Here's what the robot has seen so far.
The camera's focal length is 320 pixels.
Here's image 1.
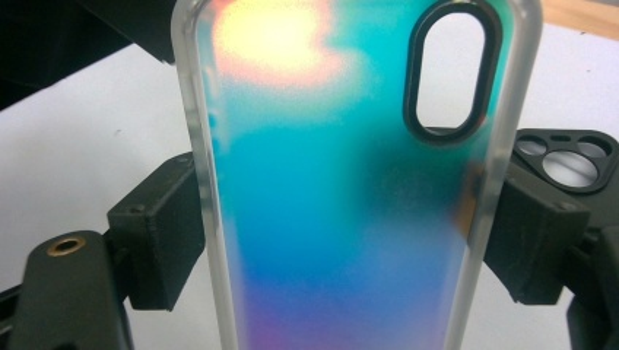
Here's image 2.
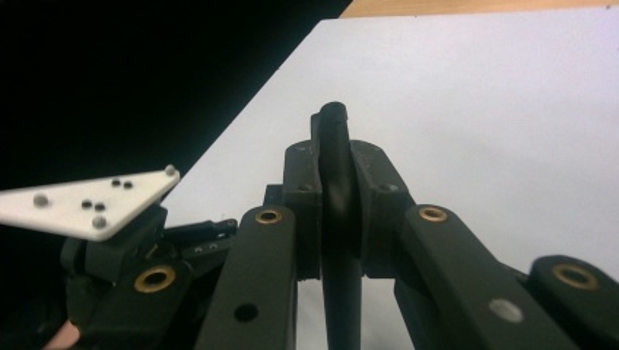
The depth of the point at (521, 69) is 29.1 cm.
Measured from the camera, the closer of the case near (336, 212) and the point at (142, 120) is the case near (336, 212).
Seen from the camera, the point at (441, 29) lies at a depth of 38.2 cm.
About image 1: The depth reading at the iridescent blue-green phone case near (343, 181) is 8.0 cm.
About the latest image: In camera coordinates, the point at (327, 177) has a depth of 9.6 cm.
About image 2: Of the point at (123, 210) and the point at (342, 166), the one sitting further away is the point at (123, 210).
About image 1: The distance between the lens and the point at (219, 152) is 7.9 cm.
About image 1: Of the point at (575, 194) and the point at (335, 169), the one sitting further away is the point at (575, 194).
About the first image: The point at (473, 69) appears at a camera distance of 28.2 cm.
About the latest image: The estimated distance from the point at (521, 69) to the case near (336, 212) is 29.7 cm.
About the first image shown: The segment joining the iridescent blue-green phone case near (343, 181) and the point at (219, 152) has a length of 3.2 cm.
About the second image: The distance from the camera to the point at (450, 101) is 31.6 cm.
